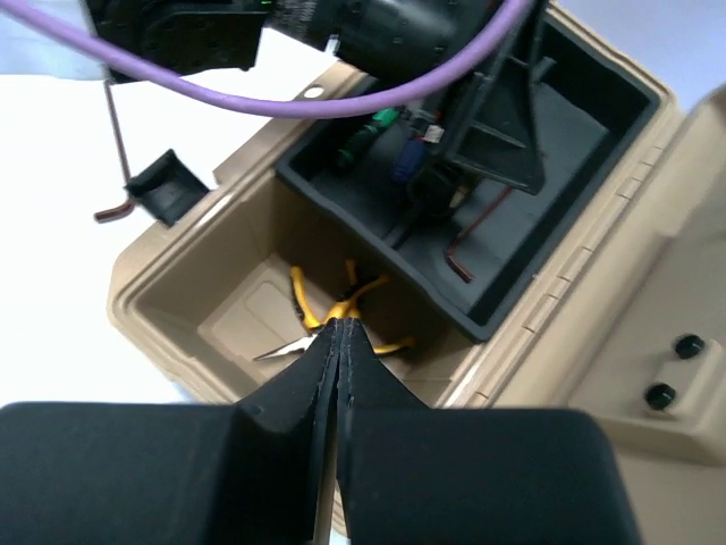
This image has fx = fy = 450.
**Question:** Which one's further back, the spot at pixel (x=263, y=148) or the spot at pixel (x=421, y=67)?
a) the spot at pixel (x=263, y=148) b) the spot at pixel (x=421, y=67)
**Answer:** a) the spot at pixel (x=263, y=148)

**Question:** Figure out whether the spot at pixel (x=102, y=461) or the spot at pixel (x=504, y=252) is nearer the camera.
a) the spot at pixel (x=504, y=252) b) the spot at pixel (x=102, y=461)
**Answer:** b) the spot at pixel (x=102, y=461)

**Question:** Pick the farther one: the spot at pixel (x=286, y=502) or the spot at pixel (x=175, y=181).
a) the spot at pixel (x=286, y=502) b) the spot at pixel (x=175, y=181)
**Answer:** b) the spot at pixel (x=175, y=181)

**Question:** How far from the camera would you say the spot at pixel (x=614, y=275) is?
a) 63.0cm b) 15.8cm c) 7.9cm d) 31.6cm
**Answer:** d) 31.6cm

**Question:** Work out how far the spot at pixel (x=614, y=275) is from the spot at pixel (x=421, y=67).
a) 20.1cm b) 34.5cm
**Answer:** a) 20.1cm

